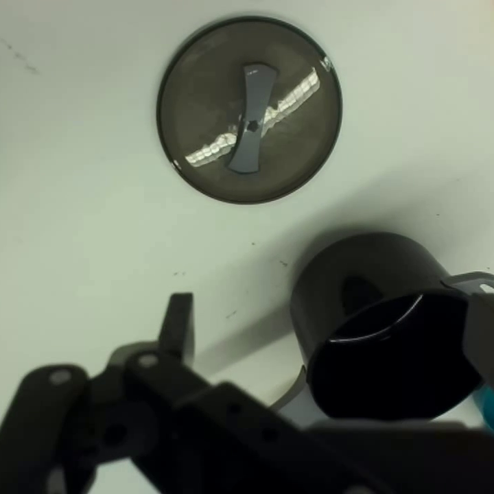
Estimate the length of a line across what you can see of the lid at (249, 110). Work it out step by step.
True size ≈ 11.2 cm
Endpoints: (158, 110), (341, 110)
Size in the image = 341 − 158 = 183 px
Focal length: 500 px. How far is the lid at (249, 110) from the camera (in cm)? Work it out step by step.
Distance from the camera = focal length × true size / size in the image = 500 × 11.2 / 183 = 30.6 cm
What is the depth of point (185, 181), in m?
0.327
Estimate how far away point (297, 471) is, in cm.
7.5
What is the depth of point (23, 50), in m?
0.282
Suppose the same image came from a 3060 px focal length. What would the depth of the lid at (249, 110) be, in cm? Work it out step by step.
Distance from the camera = focal length × true size / size in the image = 3060 × 11.2 / 183 = 187.3 cm
